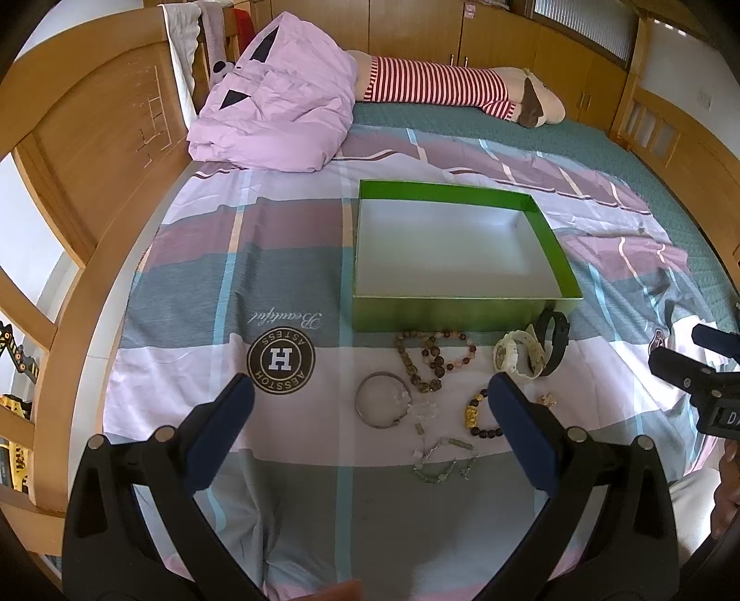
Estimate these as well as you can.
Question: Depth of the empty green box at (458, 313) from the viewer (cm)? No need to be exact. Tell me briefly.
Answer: About 29 cm.

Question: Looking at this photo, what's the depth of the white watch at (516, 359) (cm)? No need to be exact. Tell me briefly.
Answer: 27 cm or so.

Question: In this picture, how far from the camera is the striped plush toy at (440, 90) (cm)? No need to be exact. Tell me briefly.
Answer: Roughly 78 cm.

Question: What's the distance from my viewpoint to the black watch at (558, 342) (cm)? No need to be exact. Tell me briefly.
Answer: 26 cm or so.

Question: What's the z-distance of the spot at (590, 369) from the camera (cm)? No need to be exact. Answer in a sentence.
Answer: The spot at (590, 369) sits about 29 cm away.

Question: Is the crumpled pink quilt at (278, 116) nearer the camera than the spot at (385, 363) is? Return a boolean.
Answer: False

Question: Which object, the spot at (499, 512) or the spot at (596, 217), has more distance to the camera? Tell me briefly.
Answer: the spot at (596, 217)

